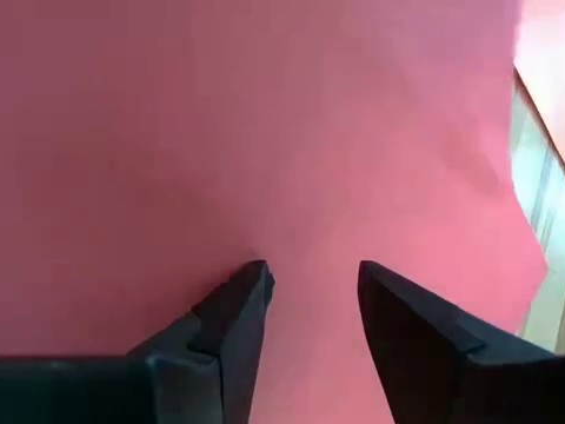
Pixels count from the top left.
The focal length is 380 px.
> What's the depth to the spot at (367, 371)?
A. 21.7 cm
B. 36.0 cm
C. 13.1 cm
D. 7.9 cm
C
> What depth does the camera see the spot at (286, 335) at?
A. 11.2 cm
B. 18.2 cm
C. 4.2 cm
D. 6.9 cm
A
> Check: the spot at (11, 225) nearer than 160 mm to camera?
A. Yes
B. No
A
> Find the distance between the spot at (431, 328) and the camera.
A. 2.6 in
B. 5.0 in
A
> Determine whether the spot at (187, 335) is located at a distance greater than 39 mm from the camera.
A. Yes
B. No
A
